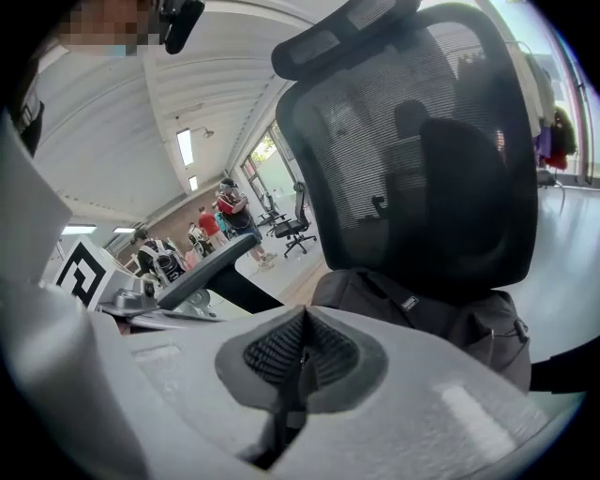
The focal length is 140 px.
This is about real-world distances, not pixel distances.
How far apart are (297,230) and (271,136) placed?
2.482 meters

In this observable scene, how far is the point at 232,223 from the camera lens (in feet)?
7.001

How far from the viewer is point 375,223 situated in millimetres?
273

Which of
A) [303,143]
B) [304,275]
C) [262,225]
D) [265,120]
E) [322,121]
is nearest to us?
[322,121]

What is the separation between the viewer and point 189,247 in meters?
4.399

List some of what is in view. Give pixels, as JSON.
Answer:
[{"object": "small label", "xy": [409, 304]}]

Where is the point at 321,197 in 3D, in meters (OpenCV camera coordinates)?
(0.044, -0.094, 0.335)

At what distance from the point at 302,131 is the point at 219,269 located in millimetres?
359

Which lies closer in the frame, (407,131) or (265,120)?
(407,131)

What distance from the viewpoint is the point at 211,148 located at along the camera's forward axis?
293.3 cm

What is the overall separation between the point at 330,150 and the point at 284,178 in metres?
3.552

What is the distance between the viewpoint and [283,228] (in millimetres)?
2221

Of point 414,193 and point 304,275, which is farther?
point 304,275

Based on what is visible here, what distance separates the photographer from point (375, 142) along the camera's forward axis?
0.692 feet

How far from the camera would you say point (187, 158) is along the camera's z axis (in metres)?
2.066

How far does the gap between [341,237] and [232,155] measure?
5.093 metres

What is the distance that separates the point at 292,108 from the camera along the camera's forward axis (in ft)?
0.972

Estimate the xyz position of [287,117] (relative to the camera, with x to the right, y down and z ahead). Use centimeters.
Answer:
(-4.2, -31.8, 31.5)
